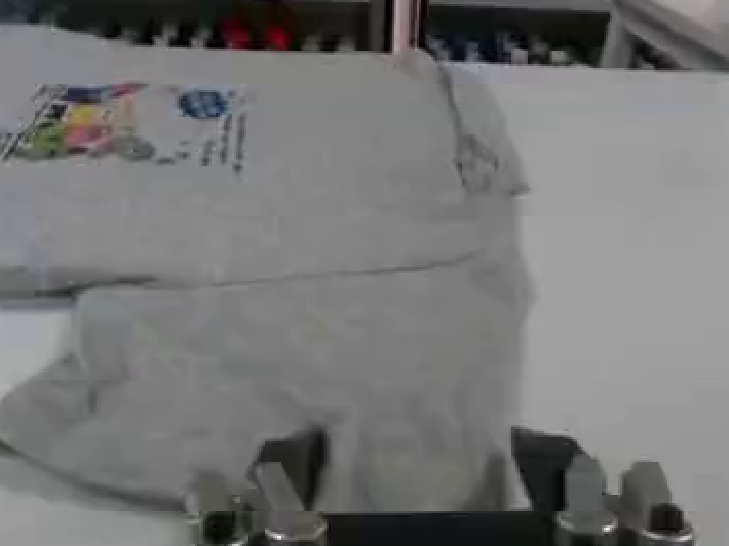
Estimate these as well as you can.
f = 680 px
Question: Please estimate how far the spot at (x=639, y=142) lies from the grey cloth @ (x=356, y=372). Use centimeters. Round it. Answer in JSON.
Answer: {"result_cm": 32}

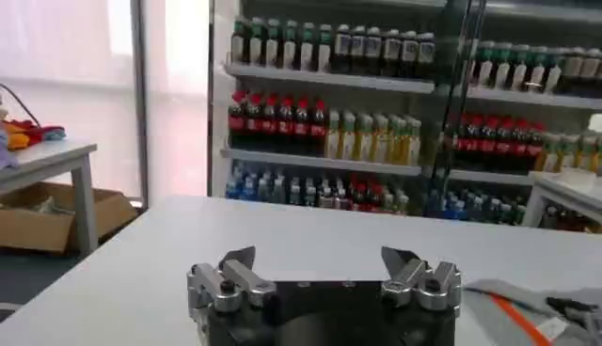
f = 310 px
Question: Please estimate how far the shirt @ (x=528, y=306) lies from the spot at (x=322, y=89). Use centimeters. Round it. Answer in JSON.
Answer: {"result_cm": 138}

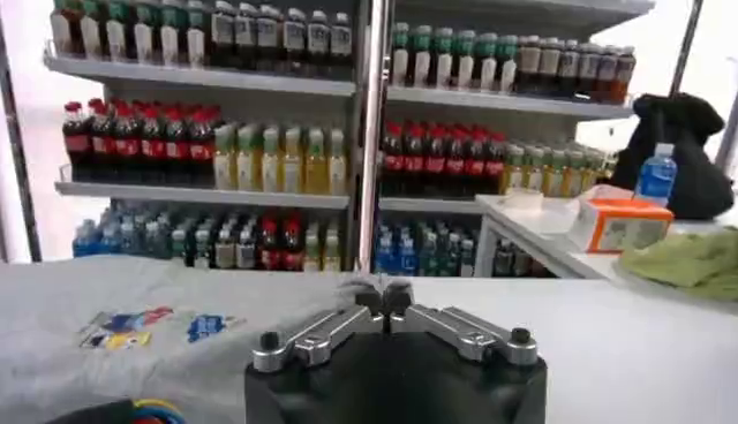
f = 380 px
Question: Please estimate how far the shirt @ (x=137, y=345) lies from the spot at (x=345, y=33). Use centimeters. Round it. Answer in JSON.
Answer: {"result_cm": 108}

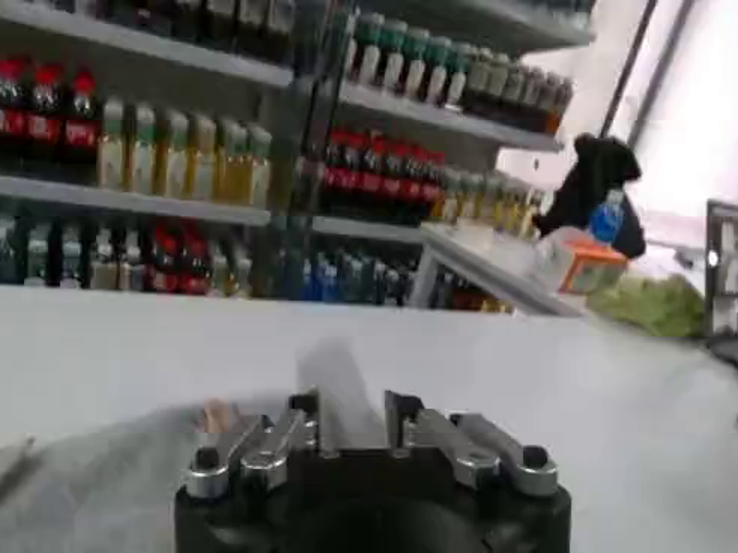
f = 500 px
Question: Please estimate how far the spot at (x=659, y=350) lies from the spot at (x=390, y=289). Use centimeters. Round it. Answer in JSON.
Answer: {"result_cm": 87}

